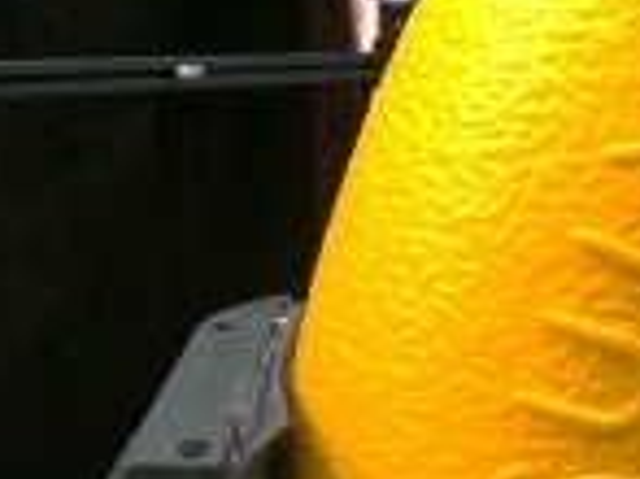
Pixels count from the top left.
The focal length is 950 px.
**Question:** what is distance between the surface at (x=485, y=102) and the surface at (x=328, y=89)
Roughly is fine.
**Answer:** From the surface at (x=485, y=102) to the surface at (x=328, y=89) it is 1.36 metres.

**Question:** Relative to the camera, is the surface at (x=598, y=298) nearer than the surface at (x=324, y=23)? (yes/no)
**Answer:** Yes

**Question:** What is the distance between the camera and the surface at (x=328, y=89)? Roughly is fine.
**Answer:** Looking through the camera, the surface at (x=328, y=89) is about 1.41 metres away.

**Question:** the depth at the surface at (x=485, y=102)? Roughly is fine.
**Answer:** Seen from the camera, the surface at (x=485, y=102) lies at a depth of 0.07 metres.

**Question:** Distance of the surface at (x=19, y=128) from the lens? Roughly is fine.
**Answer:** Relative to the camera, the surface at (x=19, y=128) sits at a depth of 1.11 metres.

